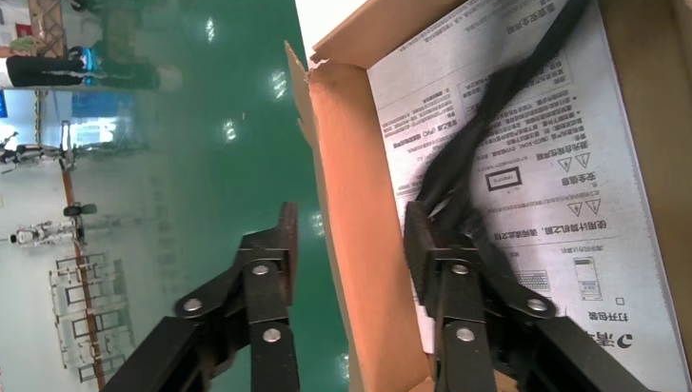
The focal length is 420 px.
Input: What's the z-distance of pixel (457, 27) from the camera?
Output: approx. 24.2 centimeters
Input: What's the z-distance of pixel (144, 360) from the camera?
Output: approx. 8.5 centimeters
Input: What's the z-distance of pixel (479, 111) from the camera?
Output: approx. 23.8 centimeters
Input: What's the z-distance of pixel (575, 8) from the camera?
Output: approx. 19.6 centimeters
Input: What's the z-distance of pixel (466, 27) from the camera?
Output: approx. 23.7 centimeters
